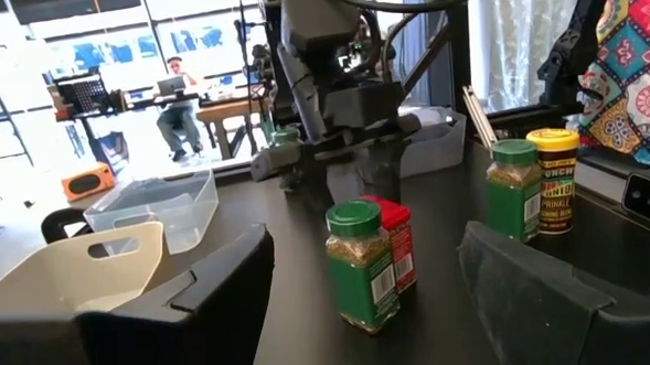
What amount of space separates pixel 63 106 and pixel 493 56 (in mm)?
3582

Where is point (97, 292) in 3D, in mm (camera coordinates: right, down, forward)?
(-277, 134, 438)

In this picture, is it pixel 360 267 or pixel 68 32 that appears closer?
pixel 360 267

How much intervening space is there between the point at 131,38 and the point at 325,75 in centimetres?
367.4

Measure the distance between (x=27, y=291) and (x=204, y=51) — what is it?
3.41 m

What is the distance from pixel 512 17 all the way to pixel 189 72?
9.316 ft

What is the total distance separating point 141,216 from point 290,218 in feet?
0.68

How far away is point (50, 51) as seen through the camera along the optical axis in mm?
3243

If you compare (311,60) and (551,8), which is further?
(551,8)

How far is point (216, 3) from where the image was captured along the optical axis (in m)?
3.30

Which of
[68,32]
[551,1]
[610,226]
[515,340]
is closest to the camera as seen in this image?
[515,340]

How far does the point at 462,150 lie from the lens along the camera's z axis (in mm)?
645

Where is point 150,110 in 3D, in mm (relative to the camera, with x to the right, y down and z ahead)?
(-1588, -654, 3270)

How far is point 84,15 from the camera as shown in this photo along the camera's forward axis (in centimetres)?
320.7

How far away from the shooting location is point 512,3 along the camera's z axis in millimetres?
2627

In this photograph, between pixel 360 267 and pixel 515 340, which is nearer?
pixel 515 340

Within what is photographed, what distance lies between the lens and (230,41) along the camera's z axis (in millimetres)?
3398

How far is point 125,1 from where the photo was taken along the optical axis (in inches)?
126.57

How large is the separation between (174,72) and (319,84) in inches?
139.66

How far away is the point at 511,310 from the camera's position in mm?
79

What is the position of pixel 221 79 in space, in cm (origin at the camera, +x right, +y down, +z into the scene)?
(-100.9, -100.0, 348.9)

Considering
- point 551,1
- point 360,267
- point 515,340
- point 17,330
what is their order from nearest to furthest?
point 17,330
point 515,340
point 360,267
point 551,1

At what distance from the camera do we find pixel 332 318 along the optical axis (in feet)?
1.11
